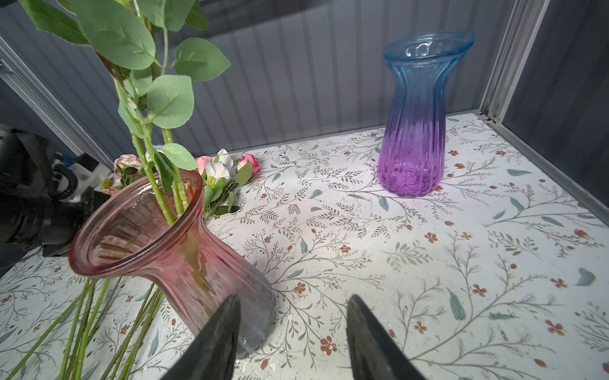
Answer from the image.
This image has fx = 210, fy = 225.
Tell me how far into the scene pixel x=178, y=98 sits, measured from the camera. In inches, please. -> 5.9 inches.
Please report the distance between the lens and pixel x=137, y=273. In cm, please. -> 14.1 centimetres.
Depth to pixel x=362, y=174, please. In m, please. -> 0.453 metres.
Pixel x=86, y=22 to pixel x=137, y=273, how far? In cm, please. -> 13.9 centimetres.
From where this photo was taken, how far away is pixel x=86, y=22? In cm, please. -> 11.3 centimetres.
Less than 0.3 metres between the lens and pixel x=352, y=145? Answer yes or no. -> No.
